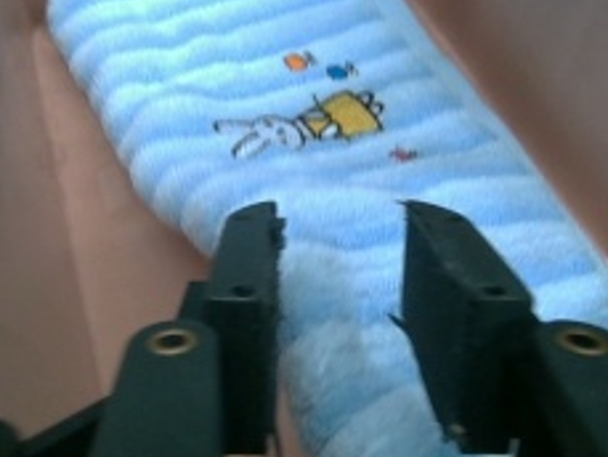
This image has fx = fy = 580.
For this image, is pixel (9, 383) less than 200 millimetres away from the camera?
yes

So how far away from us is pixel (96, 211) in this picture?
approximately 20.4 centimetres

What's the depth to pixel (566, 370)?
approximately 6.6 centimetres

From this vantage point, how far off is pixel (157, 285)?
approximately 19.1 centimetres

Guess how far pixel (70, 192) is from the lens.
approximately 20.7 centimetres

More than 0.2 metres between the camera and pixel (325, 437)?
no

